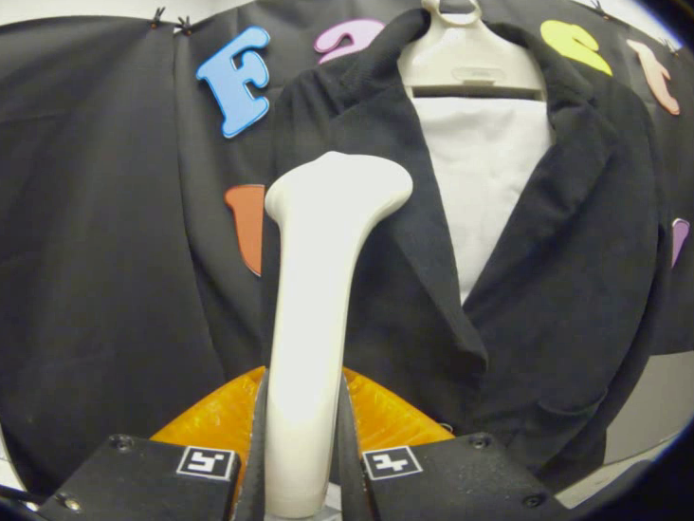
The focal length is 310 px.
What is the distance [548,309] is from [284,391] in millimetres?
214

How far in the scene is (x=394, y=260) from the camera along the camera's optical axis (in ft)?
0.816

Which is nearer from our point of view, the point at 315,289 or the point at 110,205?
the point at 315,289

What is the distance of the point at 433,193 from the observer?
227mm

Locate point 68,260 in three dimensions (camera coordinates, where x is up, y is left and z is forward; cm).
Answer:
(-1.1, 66.3, 50.5)

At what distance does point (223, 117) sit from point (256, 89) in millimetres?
146

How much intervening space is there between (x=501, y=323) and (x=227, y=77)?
3.069 ft

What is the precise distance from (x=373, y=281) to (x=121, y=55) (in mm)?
927

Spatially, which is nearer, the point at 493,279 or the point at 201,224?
the point at 493,279

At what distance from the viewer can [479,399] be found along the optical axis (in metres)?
0.237

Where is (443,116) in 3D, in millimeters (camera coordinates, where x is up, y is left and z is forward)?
(131, -82, 213)

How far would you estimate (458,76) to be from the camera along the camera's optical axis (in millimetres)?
201

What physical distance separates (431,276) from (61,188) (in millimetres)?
786

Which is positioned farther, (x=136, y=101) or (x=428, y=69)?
(x=136, y=101)

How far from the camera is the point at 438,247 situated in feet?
0.751

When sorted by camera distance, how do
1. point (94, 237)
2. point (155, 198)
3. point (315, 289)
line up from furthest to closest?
point (155, 198)
point (94, 237)
point (315, 289)

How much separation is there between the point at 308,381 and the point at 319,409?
0.015 meters

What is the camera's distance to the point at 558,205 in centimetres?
18.4

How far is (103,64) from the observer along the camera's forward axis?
42.4 centimetres

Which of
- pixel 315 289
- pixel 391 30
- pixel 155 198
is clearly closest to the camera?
pixel 315 289

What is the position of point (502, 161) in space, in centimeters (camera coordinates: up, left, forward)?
(8.5, -12.5, 20.6)

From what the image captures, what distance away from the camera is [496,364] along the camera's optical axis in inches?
9.05

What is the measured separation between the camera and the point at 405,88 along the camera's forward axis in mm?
224
